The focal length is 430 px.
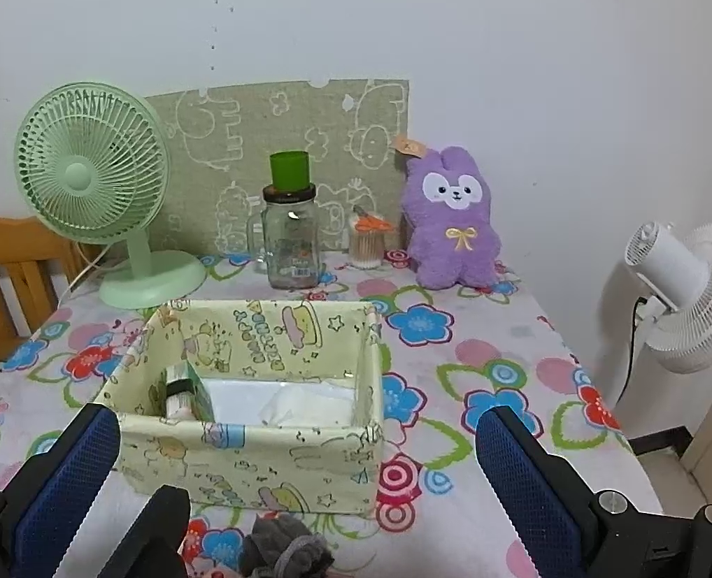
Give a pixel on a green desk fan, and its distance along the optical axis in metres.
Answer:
(93, 177), 0.418 metres

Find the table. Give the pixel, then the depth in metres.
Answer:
[481,366], 0.448 metres

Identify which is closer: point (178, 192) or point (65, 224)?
point (65, 224)

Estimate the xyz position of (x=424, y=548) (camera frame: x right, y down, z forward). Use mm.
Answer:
(54, 182, 263)

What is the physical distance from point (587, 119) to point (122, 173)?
736 mm

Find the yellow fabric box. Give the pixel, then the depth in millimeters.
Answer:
(258, 457), 254 millimeters

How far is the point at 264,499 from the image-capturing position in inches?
10.87

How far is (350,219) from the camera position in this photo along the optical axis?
0.646 meters

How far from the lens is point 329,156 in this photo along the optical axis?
659mm

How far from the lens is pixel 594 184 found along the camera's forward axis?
27.61 inches

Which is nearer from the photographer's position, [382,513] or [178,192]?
[382,513]

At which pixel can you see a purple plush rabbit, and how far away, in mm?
[451, 220], 587 mm

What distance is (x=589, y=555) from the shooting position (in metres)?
0.060

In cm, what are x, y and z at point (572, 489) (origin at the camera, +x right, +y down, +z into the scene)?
(4.6, 4.1, 7.4)

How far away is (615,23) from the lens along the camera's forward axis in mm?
560

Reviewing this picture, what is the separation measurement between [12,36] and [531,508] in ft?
2.976

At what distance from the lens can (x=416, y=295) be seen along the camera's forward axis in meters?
0.585

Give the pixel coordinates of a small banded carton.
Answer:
[184, 391]

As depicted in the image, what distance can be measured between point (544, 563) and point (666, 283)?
2.396 ft

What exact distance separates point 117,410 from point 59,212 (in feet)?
1.045

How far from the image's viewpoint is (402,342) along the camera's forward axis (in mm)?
489

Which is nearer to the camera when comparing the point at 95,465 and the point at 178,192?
the point at 95,465

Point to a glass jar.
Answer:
(292,241)
